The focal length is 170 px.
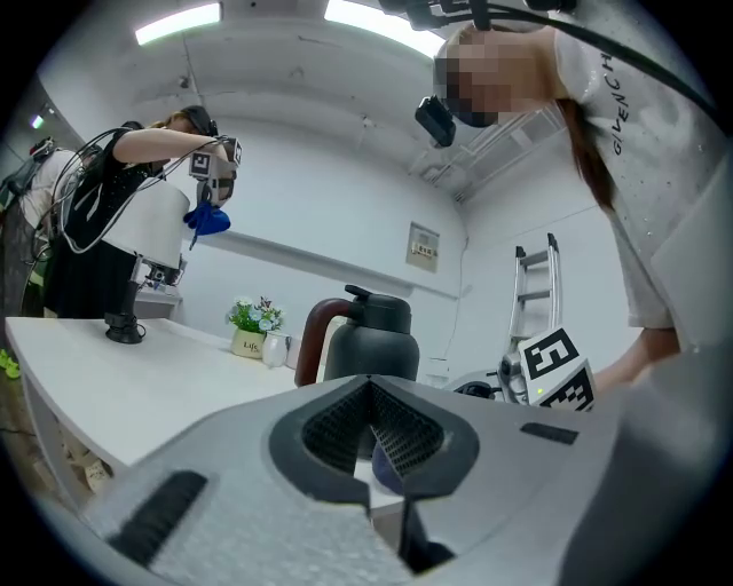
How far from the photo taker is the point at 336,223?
1.801 m

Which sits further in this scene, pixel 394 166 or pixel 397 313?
pixel 394 166

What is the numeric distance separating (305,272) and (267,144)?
1780 mm

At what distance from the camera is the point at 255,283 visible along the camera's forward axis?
1542 millimetres

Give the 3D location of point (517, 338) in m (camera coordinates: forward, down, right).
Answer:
(1.202, 0.412, 1.303)

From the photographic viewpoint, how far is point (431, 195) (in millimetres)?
2369

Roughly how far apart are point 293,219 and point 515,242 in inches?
97.92

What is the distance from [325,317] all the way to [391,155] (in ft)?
9.059

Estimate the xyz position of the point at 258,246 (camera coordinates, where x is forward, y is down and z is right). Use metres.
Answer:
(1.576, -0.457, -1.117)

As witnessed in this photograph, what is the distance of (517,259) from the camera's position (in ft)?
4.668

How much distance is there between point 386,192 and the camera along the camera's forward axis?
2.076 meters

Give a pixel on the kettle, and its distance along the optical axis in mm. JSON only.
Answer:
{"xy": [369, 339], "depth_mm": 208}

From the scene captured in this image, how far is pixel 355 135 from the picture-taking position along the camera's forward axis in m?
1.850

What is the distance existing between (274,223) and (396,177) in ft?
5.737

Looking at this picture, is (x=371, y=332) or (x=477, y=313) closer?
(x=371, y=332)

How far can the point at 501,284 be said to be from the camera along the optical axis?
1687 mm

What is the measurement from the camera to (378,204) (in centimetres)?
201.3

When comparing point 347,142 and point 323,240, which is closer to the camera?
point 323,240
